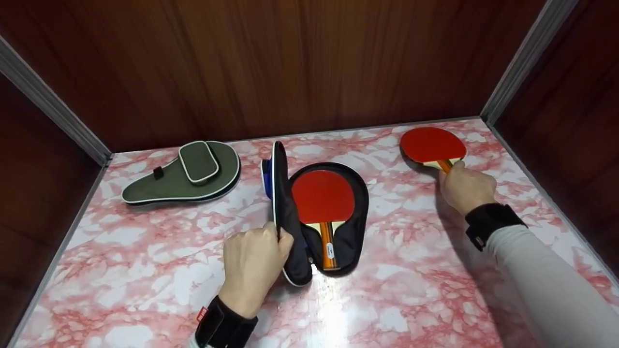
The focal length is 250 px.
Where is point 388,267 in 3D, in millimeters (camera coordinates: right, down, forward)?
(169, 183, 510)

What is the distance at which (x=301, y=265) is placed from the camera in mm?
482

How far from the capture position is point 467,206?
0.464 meters

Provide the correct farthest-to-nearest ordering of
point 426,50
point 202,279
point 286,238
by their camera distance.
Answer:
1. point 426,50
2. point 202,279
3. point 286,238

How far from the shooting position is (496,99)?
2.451 feet

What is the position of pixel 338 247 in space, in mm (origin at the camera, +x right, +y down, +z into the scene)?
(71, 150, 534)

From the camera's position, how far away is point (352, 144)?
2.393 ft

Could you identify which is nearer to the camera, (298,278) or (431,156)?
(298,278)

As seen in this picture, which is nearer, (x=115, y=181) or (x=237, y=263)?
(x=237, y=263)

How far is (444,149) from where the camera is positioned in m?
0.641

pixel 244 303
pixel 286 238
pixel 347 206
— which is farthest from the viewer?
pixel 347 206

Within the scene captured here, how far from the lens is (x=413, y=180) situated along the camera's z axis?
63.9 centimetres

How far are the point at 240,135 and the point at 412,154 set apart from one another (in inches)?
19.42

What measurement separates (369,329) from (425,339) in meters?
0.093

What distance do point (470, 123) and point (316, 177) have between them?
1.657 feet

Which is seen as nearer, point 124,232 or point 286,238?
point 286,238

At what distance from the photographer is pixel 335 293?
0.484 meters

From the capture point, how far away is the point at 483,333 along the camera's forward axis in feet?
1.423

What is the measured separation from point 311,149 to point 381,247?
0.326 meters

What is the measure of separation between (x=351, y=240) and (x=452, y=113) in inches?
21.59

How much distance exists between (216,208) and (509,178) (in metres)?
0.723

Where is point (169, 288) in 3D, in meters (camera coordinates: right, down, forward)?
(-0.269, 0.223, 0.507)

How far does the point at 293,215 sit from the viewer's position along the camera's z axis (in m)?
0.506
